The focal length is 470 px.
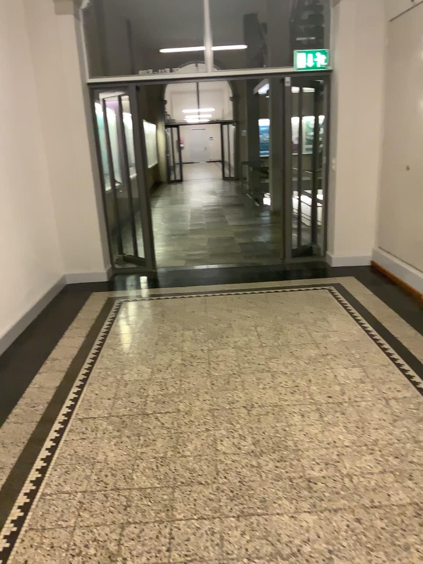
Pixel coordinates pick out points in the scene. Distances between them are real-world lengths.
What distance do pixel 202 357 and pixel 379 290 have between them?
2.10 metres

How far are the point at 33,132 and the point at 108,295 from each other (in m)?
1.77

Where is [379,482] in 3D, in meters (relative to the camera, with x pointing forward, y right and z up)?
(2.07, 0.74, -0.91)

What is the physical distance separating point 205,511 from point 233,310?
7.82ft

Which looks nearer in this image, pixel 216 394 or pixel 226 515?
pixel 226 515

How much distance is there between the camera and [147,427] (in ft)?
8.39

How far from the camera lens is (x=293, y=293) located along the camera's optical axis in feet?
15.1

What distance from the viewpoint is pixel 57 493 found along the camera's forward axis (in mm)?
2109

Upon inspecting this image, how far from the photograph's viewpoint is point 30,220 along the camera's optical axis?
175 inches

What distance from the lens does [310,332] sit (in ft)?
12.1

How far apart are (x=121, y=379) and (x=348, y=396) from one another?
144cm

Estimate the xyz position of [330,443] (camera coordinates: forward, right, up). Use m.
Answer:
(2.35, 0.60, -0.84)

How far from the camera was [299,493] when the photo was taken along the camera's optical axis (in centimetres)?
202

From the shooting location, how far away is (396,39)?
4.50 m

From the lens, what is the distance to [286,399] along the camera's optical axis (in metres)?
2.77

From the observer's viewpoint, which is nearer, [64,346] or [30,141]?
[64,346]

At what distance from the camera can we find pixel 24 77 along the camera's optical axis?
4406 mm

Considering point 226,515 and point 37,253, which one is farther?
point 37,253

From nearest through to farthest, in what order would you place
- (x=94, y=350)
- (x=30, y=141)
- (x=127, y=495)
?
(x=127, y=495), (x=94, y=350), (x=30, y=141)

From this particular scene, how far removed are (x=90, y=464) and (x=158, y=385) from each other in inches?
31.1

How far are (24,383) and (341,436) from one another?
2036 millimetres

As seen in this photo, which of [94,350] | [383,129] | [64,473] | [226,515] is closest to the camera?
[226,515]

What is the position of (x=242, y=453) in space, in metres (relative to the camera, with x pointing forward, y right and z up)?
(2.30, 0.16, -0.87)
